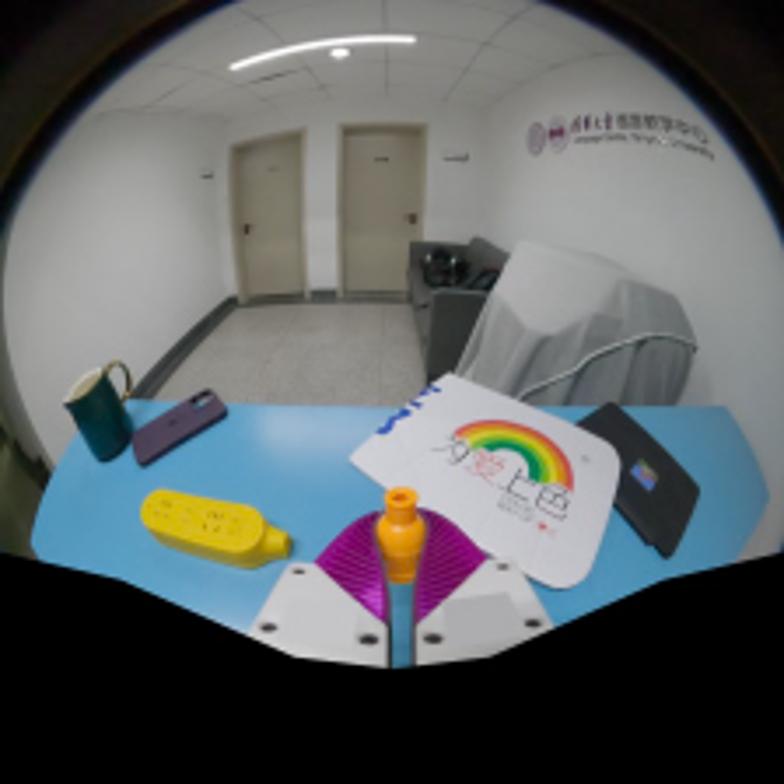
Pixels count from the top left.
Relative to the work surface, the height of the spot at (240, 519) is 33 millimeters.
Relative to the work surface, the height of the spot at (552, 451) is 16 millimeters.
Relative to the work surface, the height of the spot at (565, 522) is 18 millimeters.
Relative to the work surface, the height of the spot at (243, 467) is 0 millimeters.
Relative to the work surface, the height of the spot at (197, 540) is 34 millimeters.
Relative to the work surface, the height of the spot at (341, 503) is 0 millimeters.
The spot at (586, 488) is 19 millimeters above the work surface.
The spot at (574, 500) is 19 millimeters above the work surface.
